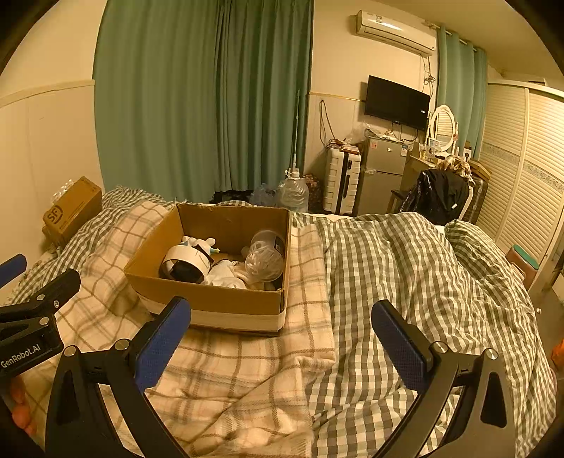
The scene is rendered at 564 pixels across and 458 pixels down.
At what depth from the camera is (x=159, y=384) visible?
20.7 cm

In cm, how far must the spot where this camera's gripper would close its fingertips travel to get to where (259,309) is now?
13.3

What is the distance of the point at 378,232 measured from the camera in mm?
473

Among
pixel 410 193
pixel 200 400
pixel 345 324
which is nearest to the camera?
pixel 200 400

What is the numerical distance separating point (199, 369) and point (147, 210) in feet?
1.33

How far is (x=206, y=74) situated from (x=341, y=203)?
1.76 metres

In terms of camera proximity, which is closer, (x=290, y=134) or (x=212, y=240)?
(x=212, y=240)

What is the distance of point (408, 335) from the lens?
0.234 feet

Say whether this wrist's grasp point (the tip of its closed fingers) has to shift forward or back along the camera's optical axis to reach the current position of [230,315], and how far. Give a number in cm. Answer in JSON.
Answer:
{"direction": "forward", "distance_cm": 13.1}

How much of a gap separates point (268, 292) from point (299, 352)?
99 millimetres

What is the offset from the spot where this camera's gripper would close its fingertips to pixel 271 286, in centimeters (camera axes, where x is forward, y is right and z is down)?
(22.0, -1.8, 4.4)

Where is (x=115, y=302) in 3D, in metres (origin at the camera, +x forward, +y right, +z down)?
(0.292, -0.298, 0.118)

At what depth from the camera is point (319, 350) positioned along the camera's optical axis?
25.7 centimetres

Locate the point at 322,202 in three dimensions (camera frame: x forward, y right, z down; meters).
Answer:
(2.102, 0.400, -0.337)

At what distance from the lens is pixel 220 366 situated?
0.24 meters

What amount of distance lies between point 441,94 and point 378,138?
1159 millimetres

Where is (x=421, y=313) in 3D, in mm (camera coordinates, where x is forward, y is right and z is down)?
(287, 230, 127)

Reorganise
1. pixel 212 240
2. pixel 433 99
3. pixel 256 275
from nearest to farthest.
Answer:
pixel 256 275 → pixel 212 240 → pixel 433 99

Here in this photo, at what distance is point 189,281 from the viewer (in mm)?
331

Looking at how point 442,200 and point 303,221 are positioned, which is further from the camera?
point 442,200

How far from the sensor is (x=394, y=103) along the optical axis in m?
1.69

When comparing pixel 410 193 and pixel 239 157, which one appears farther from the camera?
pixel 239 157

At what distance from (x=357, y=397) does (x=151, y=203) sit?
597 mm

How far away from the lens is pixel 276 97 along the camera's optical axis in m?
1.90

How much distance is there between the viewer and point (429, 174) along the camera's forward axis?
111.8cm

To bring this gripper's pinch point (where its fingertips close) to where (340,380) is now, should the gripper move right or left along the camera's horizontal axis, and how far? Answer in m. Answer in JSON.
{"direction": "right", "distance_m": 0.073}

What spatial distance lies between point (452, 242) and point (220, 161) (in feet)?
7.32
